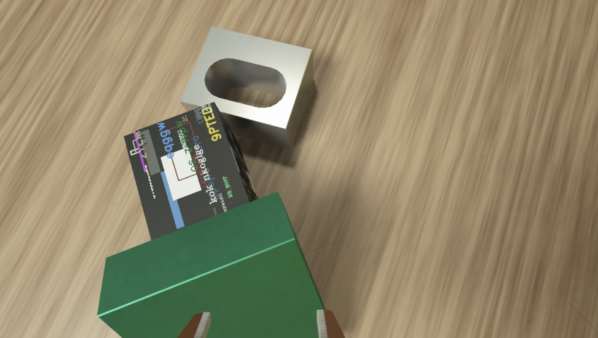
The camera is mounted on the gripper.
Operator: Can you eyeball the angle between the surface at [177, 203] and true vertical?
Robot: 90 degrees.
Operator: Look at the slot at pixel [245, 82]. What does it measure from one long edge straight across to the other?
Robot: 3.2 cm.
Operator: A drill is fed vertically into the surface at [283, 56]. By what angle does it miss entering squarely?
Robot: 0 degrees.
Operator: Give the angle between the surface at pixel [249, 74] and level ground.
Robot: 90 degrees.
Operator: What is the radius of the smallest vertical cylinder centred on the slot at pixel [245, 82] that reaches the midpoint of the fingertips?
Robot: 14.9 cm.
